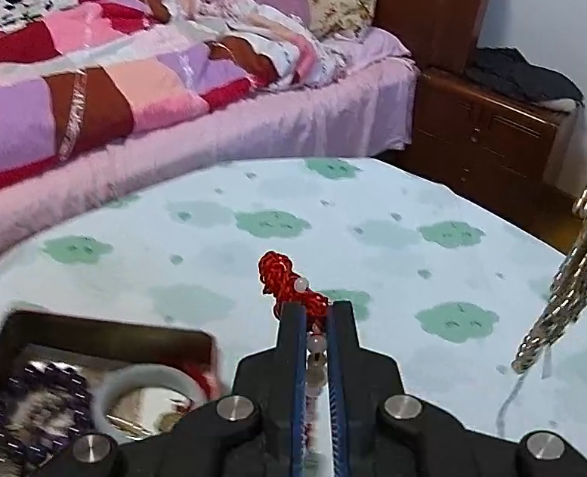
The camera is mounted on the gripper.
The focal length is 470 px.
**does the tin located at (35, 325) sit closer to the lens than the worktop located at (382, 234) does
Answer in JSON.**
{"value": true}

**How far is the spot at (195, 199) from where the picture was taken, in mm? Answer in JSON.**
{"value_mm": 476}

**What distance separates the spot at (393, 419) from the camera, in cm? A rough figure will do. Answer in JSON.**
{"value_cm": 8}

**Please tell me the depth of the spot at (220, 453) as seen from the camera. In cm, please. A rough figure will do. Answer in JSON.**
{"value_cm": 7}

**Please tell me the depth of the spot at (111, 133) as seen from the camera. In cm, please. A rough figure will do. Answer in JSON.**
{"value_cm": 86}

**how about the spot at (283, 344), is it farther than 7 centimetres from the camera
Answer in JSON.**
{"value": true}

